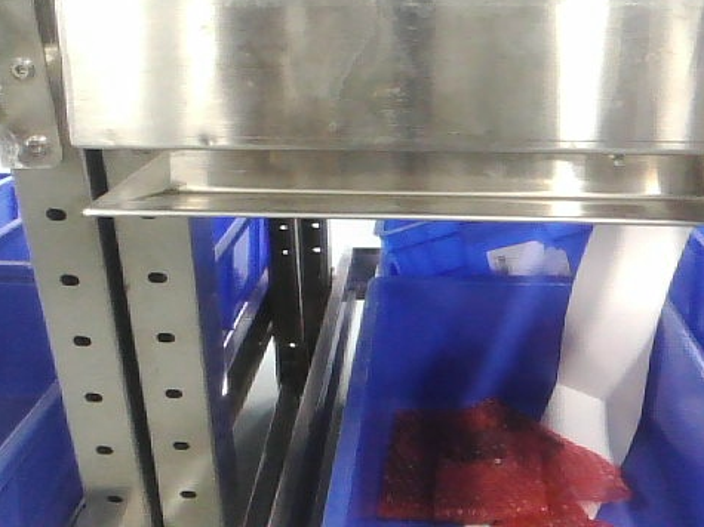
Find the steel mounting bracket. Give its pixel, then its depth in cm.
(5, 18), 41.9 cm
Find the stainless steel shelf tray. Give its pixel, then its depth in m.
(603, 101), 0.293 m
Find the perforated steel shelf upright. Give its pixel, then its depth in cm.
(126, 351), 51.4 cm
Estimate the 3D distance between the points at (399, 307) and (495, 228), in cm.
15.7
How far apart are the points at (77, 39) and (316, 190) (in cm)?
12.2
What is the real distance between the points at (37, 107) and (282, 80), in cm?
22.1
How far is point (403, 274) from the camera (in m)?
0.964
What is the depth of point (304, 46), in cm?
29.6
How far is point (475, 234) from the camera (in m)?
0.921
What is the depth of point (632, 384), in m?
0.858
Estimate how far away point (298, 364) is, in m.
1.328
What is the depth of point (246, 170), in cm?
34.1
